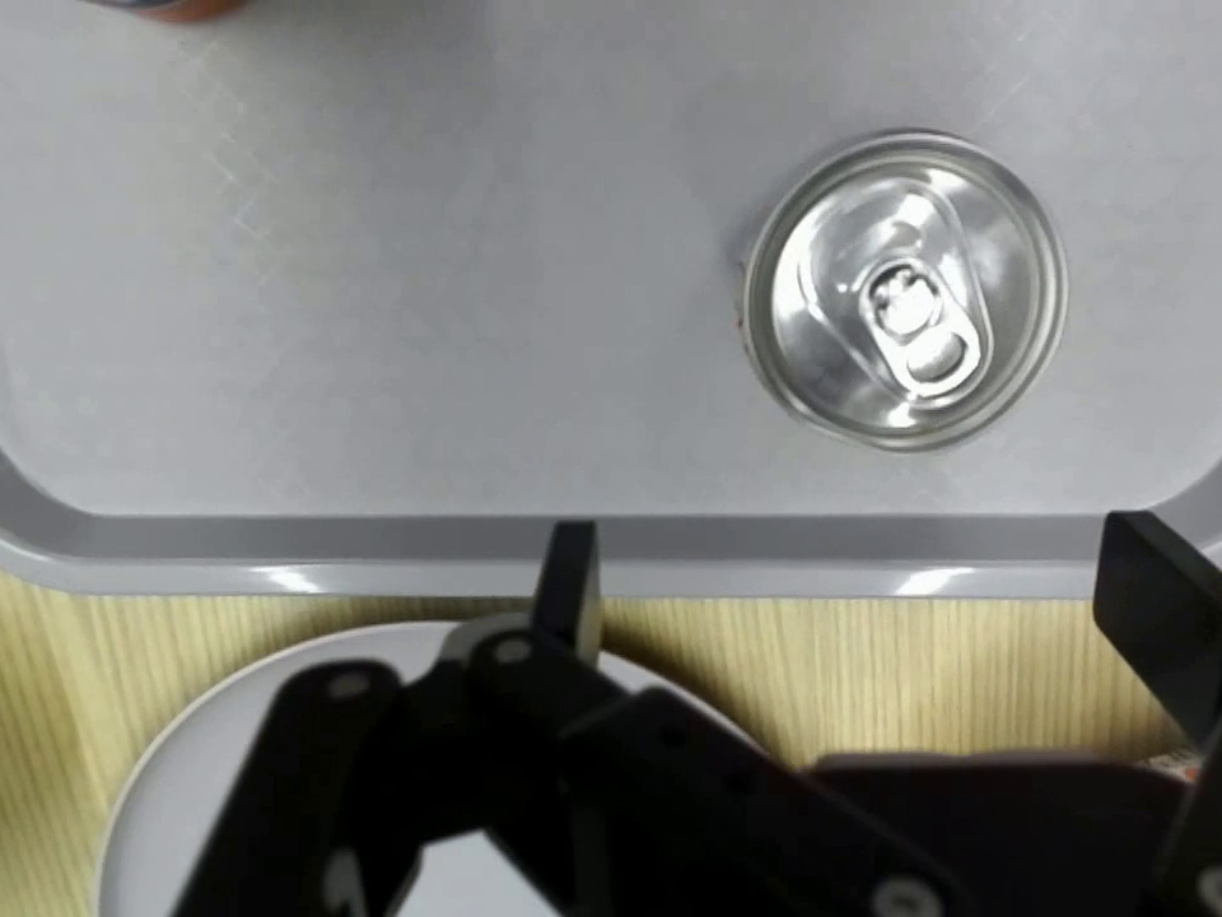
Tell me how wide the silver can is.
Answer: 2.1 inches
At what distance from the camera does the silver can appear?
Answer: 6.2 inches
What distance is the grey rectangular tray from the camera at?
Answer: 10.5 inches
